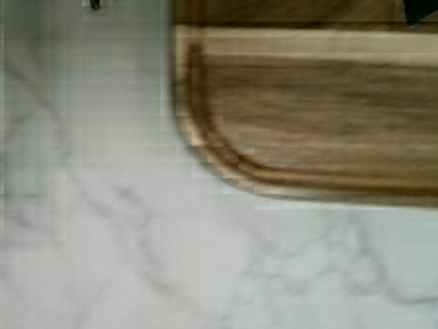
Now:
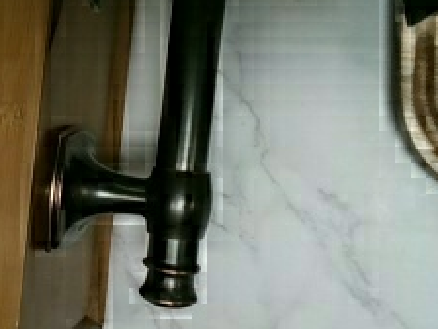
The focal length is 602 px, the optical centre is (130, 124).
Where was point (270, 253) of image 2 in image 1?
[74, 250]
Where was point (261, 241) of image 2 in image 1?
[65, 239]
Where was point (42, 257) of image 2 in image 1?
out of view
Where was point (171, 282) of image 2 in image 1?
out of view
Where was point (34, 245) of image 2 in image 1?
out of view
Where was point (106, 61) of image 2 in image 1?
out of view
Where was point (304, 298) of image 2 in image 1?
[105, 291]
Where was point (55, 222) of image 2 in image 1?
out of view
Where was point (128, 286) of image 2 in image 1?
out of view
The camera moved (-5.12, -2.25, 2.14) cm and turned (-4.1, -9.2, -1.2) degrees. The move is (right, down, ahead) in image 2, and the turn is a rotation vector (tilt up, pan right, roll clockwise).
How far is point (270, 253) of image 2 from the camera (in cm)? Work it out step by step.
Match in image 1: (74, 250)
Lens distortion: small
Corrected for the turn = (74, 250) rotated by (4.1, 9.2, 1.2) degrees = (169, 205)
Shift in x = 169 − 270 = -101 px
Pixels from centre = 169 − 130 = 39 px
Depth = (focal length × move right − pixels from centre × move ahead) ÷ shift = (602 × (-5.12) − 39 × 2.14) ÷ (-101) = (-3082.24 − 83.46) ÷ (-101) = -3165.7 ÷ (-101) = 31.3 cm
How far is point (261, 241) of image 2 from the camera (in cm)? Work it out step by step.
Match in image 1: (65, 239)
Lens distortion: small
Corrected for the turn = (65, 239) rotated by (4.1, 9.2, 1.2) degrees = (160, 194)
Shift in x = 160 − 261 = -101 px
Pixels from centre = 160 − 130 = 30 px
Depth = (focal length × move right − pixels from centre × move ahead) ÷ shift = (602 × (-5.12) − 30 × 2.14) ÷ (-101) = (-3082.24 − 64.2) ÷ (-101) = -3146.44 ÷ (-101) = 31.2 cm
